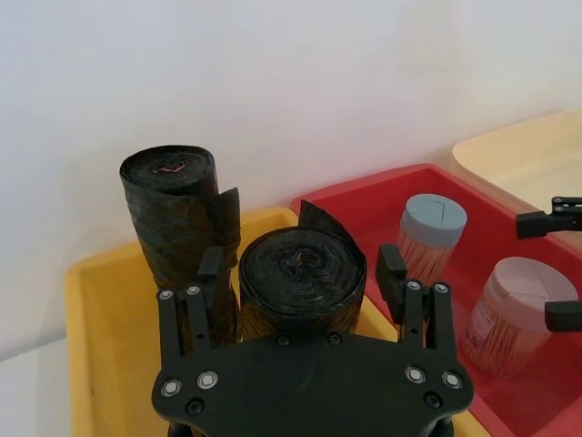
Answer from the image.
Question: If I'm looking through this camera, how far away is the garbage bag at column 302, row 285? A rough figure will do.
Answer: About 12 cm.

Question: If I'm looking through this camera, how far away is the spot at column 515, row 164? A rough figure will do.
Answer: About 52 cm.

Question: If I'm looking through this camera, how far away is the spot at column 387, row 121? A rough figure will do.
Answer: About 36 cm.

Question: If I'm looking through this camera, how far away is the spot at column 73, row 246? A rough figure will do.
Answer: About 26 cm.

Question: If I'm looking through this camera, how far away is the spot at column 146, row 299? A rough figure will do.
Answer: About 30 cm.

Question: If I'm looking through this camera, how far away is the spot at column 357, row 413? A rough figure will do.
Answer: About 11 cm.

